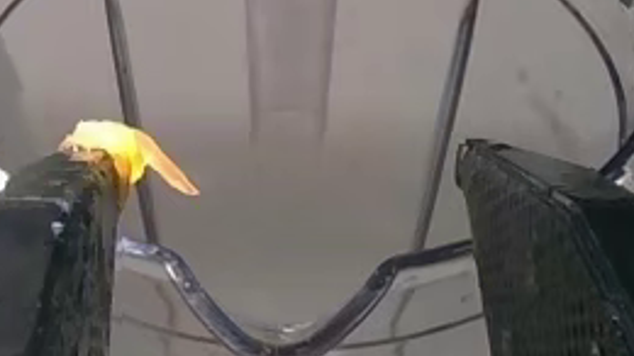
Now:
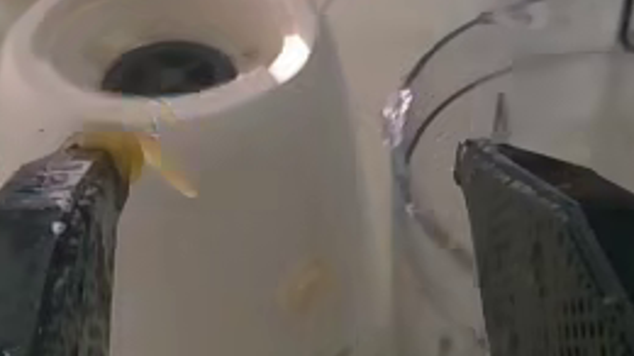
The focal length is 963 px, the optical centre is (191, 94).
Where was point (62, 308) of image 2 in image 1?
on the gripper
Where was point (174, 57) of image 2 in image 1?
out of view
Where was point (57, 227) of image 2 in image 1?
on the gripper
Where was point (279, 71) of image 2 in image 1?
out of view
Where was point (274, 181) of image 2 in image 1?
out of view
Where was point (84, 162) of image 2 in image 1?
on the gripper
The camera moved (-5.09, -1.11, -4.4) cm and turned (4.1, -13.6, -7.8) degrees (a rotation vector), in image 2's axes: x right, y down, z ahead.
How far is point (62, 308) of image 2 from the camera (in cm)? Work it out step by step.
In image 1: it moves with the camera, so can't triangulate
Estimated depth ≈ 7.1 cm
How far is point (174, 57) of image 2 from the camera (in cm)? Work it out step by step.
In image 1: out of view, so can't triangulate
Estimated depth ≈ 34.6 cm
